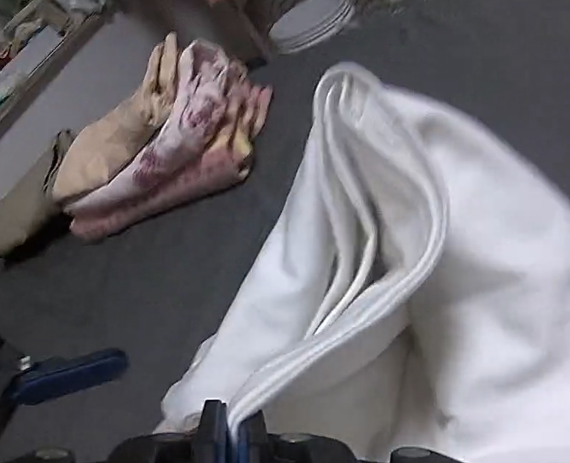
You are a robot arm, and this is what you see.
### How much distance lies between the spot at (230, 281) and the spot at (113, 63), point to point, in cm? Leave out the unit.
117.2

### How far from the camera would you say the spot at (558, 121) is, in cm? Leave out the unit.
34.8

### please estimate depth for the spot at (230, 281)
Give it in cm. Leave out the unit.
42.9

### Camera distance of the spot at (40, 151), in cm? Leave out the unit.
115.5

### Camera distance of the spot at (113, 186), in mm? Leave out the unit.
551

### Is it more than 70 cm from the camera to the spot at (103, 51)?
Yes.

